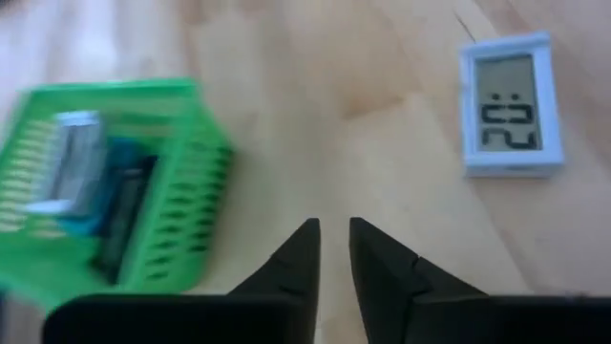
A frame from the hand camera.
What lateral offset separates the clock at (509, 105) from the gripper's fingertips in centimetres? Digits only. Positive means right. 7.5
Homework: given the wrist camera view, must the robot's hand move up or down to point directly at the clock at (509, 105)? up
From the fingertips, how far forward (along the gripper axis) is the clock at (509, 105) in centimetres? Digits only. 3.7
